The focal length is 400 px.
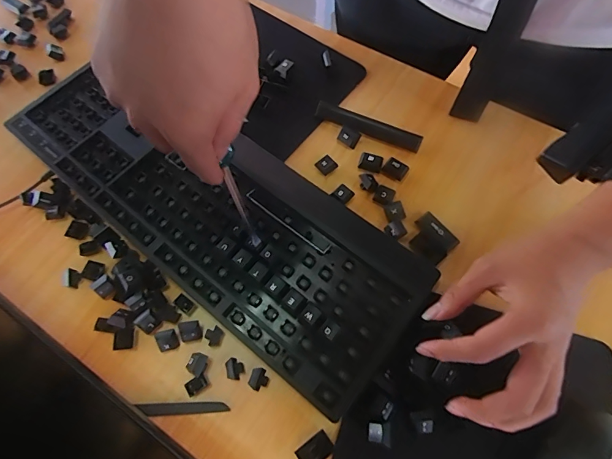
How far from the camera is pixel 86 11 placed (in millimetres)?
496

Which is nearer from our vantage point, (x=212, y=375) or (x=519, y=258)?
(x=519, y=258)

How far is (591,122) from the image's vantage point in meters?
0.314

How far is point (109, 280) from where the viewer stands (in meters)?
0.357

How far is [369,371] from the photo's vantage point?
31.7 cm

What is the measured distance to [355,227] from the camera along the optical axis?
15.26 inches

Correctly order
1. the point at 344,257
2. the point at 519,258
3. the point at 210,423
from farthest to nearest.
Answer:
1. the point at 344,257
2. the point at 210,423
3. the point at 519,258

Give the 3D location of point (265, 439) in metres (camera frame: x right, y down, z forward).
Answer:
(-0.032, 0.164, 0.317)

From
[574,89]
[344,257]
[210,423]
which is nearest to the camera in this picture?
[210,423]

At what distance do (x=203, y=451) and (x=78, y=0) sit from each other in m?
0.545

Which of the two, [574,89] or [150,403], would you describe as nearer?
[150,403]

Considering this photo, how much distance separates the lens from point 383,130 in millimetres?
426

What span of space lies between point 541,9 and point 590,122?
122 mm

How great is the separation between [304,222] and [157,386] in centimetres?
19.0

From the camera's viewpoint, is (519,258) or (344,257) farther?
(344,257)

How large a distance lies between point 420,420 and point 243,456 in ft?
0.454

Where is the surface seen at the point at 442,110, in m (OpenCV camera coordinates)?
(0.146, -0.127, 0.431)

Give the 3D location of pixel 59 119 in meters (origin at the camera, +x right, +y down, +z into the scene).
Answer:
(-0.263, -0.118, 0.421)

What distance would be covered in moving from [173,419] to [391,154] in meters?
0.317

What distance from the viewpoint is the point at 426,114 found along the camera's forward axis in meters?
0.431

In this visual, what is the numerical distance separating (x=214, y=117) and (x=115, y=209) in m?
0.216

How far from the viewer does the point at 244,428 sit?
32.0 centimetres

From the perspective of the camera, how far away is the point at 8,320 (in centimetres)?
35.6
